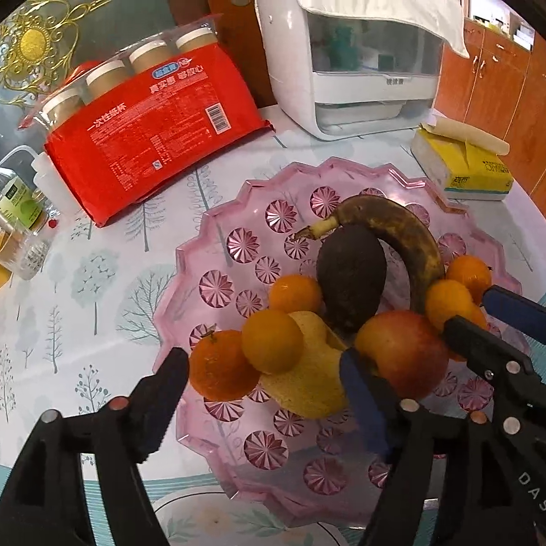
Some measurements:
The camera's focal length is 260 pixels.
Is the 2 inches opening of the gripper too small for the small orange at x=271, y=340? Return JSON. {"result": false}
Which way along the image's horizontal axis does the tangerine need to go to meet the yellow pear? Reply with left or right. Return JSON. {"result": "right"}
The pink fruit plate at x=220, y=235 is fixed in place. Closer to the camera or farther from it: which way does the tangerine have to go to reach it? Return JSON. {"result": "farther"}
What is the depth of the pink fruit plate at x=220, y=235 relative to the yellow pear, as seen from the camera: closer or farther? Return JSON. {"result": "farther"}
